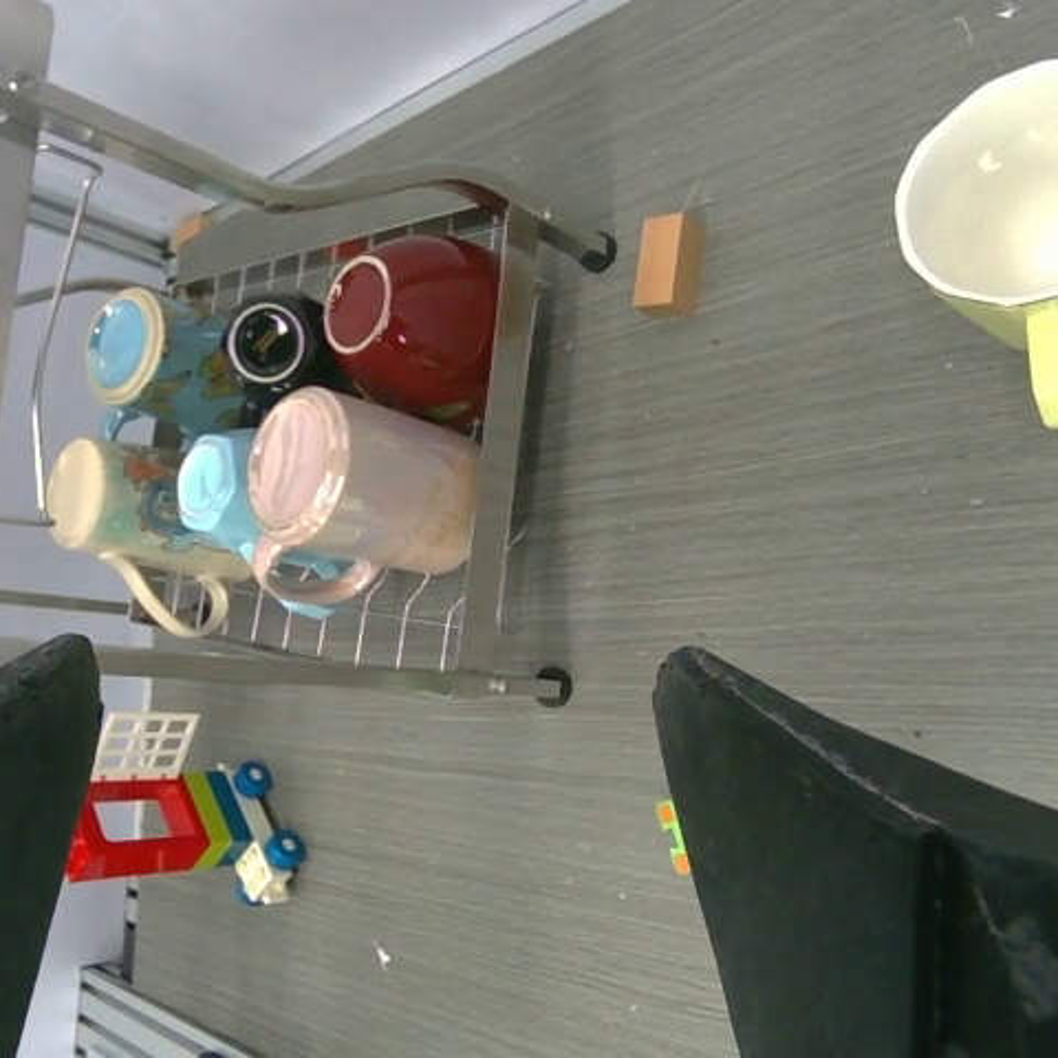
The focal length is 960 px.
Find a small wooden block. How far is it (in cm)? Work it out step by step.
Location: (675, 230)
Endpoints: (663, 316), (676, 213)
Apparent span = √((676 − 663)² + (316 − 213)²) = 104 px
Actual span ≈ 5.6 cm
Distance from the camera = focal length × actual span ÷ apparent span = 960 × 5.6 ÷ 104 = 51.7 cm
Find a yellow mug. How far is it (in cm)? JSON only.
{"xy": [1050, 199], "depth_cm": 37.7}
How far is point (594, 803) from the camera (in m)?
0.54
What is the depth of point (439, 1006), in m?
0.60
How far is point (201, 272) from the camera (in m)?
0.90
